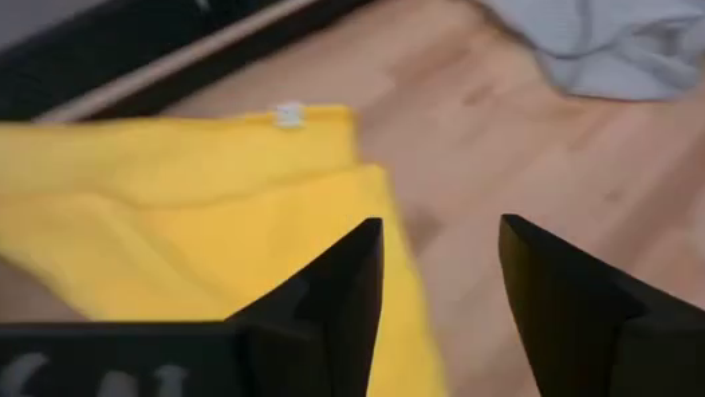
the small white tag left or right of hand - Left
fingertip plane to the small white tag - 27 cm
